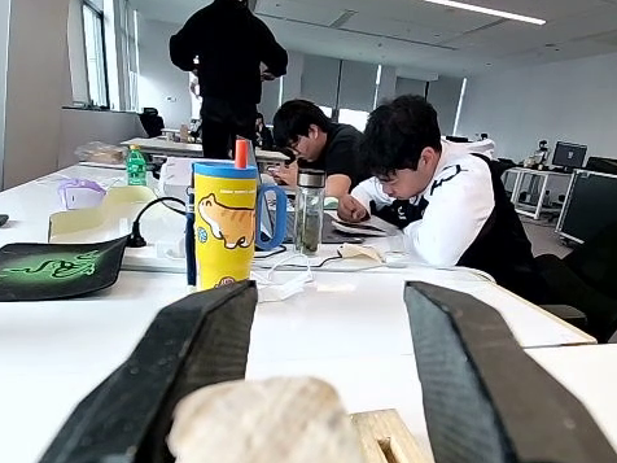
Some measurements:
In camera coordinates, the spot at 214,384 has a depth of 7 cm.
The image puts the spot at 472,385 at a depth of 6 cm.
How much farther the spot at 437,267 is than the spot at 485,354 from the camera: 79 cm.
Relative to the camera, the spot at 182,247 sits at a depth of 69 cm.
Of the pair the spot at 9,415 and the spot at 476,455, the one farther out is the spot at 9,415.
